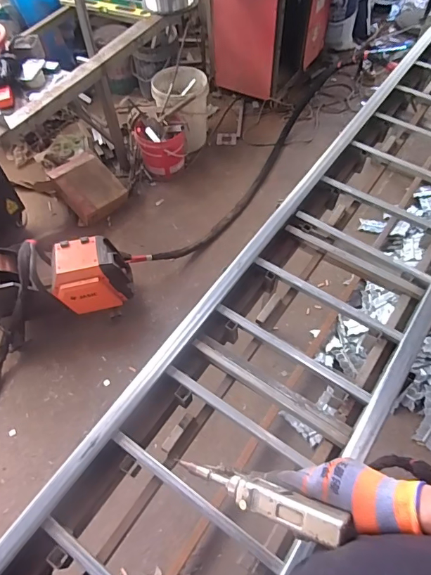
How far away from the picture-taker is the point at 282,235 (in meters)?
1.085

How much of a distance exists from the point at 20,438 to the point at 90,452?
1.165m

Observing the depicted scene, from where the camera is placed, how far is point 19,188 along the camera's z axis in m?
2.614

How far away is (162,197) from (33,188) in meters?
0.824

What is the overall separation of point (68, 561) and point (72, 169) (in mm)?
2060

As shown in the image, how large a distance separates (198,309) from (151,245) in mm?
1422

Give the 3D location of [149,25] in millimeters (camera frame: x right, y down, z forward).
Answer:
(-328, -1291, 2076)

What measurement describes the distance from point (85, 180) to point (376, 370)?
1.938 metres

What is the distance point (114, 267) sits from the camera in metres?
1.730

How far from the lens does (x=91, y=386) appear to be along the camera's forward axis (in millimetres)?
1789

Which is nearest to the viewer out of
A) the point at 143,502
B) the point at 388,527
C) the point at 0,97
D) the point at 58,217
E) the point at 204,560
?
the point at 388,527

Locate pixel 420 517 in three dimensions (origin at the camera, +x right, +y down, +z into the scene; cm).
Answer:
(22.3, 25.1, 43.3)

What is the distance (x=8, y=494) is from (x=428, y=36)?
96.00 inches

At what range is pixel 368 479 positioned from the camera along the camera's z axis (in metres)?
0.480

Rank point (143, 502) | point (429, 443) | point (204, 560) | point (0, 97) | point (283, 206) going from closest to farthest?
point (143, 502) < point (283, 206) < point (204, 560) < point (429, 443) < point (0, 97)

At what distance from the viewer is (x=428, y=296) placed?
36.57 inches

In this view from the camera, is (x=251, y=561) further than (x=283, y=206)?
No

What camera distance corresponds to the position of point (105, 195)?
2.319 m

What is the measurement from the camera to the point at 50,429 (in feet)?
5.598

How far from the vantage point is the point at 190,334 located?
2.909 feet

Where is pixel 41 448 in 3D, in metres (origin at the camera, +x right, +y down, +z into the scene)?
(-0.724, 0.672, 1.673)

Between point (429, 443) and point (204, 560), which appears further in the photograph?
point (429, 443)

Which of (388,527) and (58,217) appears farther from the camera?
(58,217)
